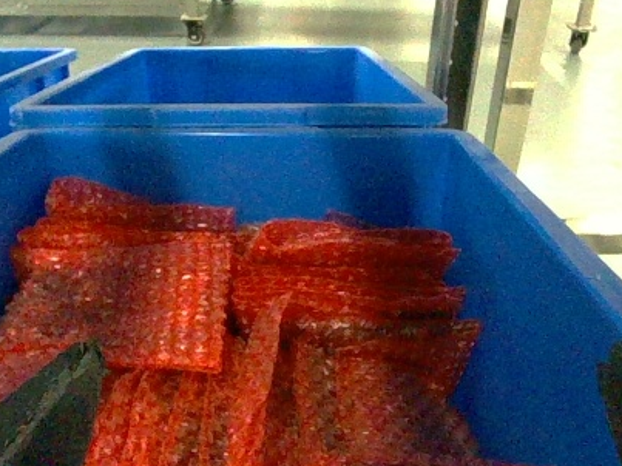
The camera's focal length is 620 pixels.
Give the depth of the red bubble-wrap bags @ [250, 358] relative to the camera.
The camera is 330 millimeters from the red bubble-wrap bags @ [250, 358].

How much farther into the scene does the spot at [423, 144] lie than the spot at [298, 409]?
About 160 millimeters.

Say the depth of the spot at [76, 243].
Estimated at 417 millimeters.

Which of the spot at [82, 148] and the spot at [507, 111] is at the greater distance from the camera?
The spot at [507, 111] is farther.

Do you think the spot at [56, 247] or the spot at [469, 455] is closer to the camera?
The spot at [469, 455] is the nearer one.

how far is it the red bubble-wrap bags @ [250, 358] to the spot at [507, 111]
Somewhere around 548 millimeters.

